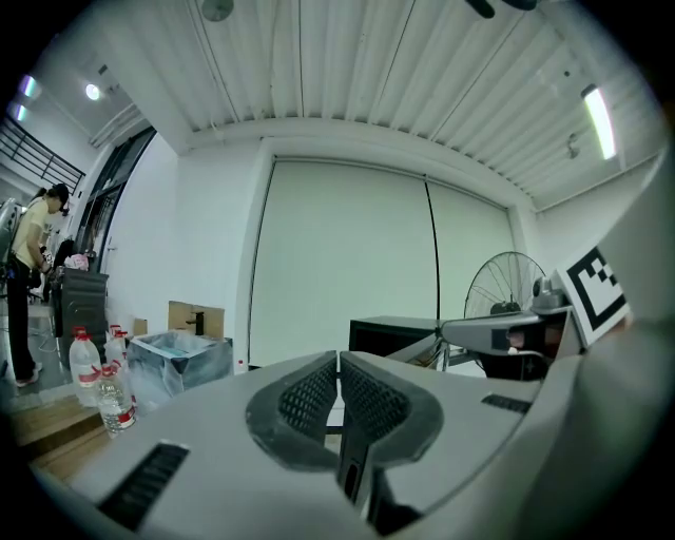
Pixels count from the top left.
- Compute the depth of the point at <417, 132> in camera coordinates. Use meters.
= 1.329
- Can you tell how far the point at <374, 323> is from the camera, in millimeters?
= 604
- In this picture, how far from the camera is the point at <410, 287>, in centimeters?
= 141.1
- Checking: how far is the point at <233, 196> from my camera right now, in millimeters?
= 1174
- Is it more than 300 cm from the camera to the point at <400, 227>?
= No
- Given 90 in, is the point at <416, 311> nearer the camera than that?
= Yes
